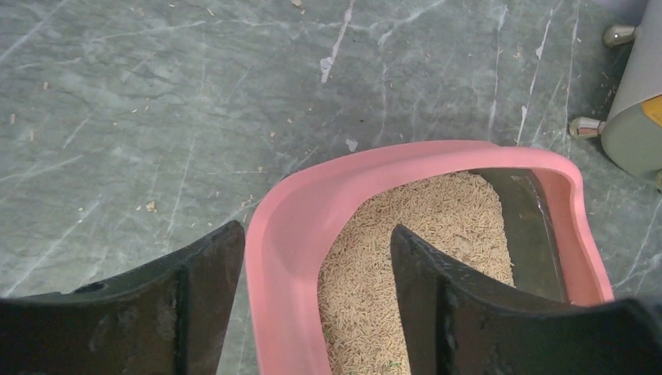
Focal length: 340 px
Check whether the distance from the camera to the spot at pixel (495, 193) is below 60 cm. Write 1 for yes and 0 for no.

1

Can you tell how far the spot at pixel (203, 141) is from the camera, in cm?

Approx. 29.6 cm

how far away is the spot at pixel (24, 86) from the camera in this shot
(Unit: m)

Approx. 0.267 m

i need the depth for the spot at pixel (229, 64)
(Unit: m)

Approx. 0.303 m

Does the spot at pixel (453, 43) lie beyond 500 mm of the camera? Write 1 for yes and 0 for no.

0

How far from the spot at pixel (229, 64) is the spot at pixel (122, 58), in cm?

Approx. 8.9 cm

